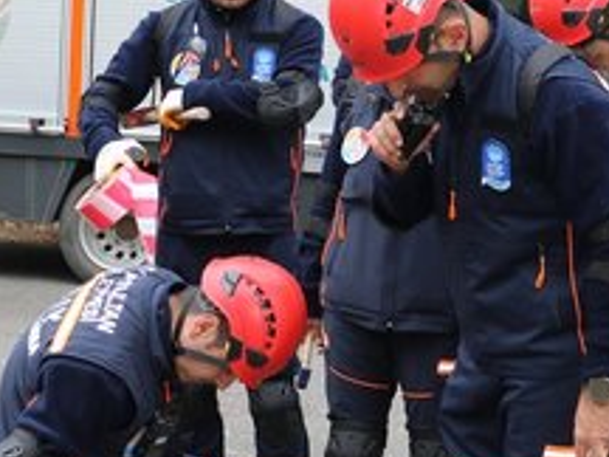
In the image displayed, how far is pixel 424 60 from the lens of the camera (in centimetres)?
364

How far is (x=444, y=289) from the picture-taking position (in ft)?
15.6

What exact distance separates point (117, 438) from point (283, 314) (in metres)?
0.55

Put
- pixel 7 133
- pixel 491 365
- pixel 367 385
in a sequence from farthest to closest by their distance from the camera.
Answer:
pixel 7 133
pixel 367 385
pixel 491 365

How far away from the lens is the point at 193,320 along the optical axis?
4.00 meters

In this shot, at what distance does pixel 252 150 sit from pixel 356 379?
3.29 feet

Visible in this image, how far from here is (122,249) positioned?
1121 centimetres

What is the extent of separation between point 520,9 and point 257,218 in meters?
4.62

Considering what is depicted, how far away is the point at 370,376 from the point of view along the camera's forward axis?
4.96 m

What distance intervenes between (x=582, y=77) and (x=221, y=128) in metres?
2.07

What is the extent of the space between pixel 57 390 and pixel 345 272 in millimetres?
1220

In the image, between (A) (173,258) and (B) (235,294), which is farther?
(A) (173,258)

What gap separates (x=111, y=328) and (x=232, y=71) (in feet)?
6.01

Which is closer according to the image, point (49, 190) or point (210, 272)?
point (210, 272)

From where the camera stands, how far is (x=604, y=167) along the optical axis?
12.1 ft

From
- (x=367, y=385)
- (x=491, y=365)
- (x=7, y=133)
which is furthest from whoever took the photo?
(x=7, y=133)

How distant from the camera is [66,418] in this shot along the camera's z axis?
3.95m

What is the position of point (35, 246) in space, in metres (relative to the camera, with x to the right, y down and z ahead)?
(-2.13, 0.15, 13.26)

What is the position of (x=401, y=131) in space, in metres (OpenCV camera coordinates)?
(0.23, -0.23, 3.96)

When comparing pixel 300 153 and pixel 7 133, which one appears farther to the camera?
pixel 7 133

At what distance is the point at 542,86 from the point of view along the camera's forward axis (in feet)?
12.2

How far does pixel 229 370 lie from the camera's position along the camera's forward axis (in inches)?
159

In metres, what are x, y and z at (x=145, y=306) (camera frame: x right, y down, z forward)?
(-0.39, 0.19, 4.09)
